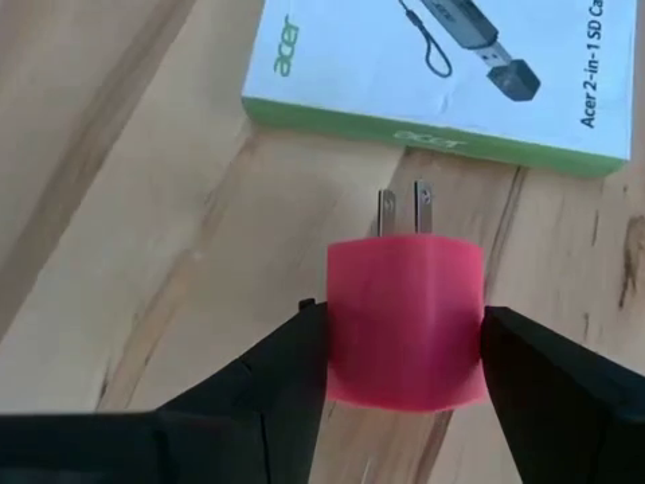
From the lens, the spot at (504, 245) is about 12.8 cm away.
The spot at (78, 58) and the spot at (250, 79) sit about 6.5 cm from each other.
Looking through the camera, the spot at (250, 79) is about 13.1 cm away.
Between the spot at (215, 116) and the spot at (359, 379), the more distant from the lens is the spot at (215, 116).
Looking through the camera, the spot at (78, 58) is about 15.3 cm away.
